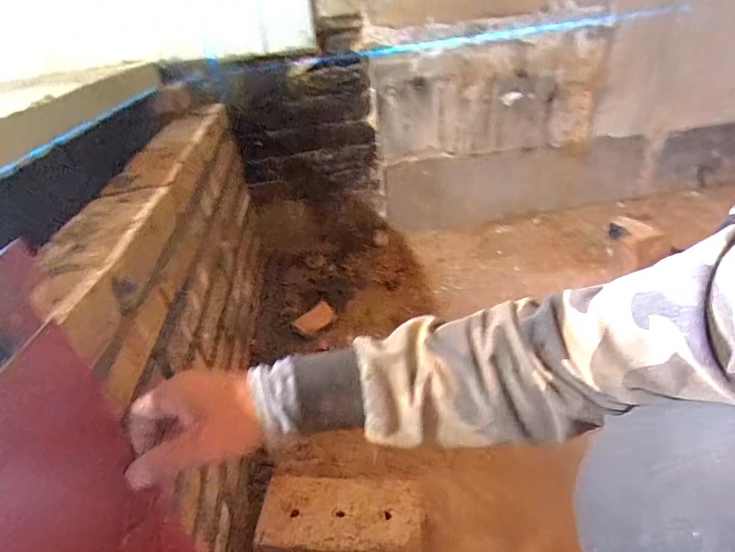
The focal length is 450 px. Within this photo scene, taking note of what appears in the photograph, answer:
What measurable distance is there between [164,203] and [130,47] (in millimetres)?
1076

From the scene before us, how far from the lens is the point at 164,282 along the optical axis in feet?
1.929

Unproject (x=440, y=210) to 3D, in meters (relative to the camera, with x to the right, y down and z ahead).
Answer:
(0.254, -0.229, 1.582)

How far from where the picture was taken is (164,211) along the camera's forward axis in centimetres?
62.6

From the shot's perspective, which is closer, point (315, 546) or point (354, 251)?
point (315, 546)

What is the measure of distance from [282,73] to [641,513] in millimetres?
1259

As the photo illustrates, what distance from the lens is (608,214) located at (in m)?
1.699

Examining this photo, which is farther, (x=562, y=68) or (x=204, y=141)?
(x=562, y=68)

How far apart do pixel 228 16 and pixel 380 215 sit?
72.5cm

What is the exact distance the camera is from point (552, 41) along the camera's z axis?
1.314 meters

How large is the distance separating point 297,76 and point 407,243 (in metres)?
0.611

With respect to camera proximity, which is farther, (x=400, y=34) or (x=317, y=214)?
(x=317, y=214)

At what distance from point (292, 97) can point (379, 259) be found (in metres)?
0.570

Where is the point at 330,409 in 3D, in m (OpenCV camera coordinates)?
(-0.031, 0.109, 0.370)

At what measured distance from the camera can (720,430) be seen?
248 mm

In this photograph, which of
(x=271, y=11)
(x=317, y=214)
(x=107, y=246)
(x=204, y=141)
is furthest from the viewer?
(x=317, y=214)

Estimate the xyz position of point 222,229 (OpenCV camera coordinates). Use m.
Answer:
(-0.314, -0.101, 0.976)

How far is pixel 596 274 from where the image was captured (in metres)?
1.299

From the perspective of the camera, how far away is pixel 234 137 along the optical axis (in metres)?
1.310

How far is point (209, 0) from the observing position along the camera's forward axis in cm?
116.5

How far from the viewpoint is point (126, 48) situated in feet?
4.607

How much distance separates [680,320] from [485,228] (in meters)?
1.361

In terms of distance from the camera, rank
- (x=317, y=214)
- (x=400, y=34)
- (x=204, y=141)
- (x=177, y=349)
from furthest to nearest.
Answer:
1. (x=317, y=214)
2. (x=400, y=34)
3. (x=204, y=141)
4. (x=177, y=349)
